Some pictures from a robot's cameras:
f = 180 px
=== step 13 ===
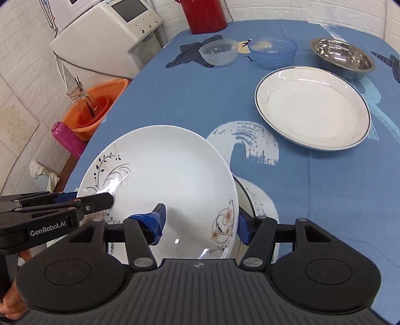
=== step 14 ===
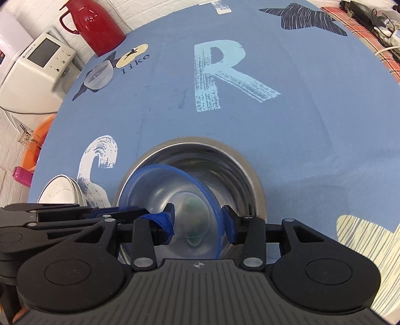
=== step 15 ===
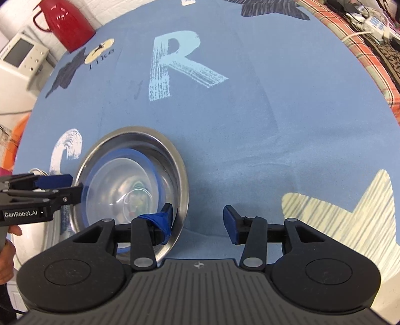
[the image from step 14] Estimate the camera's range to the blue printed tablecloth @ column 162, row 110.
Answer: It's 277 millimetres away.
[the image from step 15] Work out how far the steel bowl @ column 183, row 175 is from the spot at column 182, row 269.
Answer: My estimate is 87 millimetres.
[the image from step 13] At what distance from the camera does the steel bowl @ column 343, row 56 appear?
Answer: 259 millimetres from the camera.
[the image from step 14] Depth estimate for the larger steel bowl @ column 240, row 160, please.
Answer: I'd say 135 millimetres.
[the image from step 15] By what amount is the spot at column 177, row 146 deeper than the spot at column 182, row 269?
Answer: Approximately 163 millimetres.
